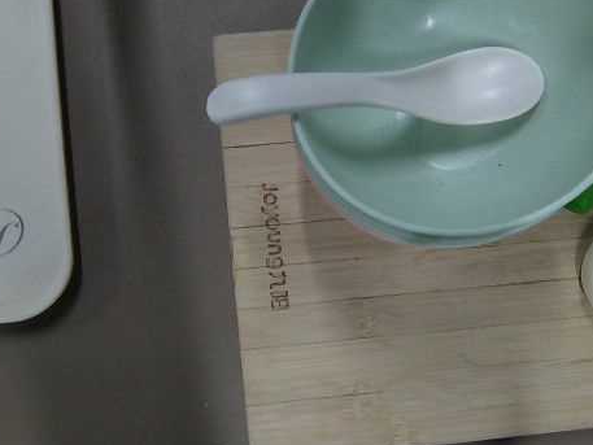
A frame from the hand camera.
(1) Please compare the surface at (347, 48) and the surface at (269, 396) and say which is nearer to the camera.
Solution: the surface at (347, 48)
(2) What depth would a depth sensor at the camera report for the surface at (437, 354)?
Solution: 13.1 inches
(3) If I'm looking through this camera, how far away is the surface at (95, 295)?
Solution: 13.4 inches
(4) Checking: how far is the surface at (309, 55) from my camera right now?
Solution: 10.1 inches
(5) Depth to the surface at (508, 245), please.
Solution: 13.2 inches
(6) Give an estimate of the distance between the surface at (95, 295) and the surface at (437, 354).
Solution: 7.7 inches
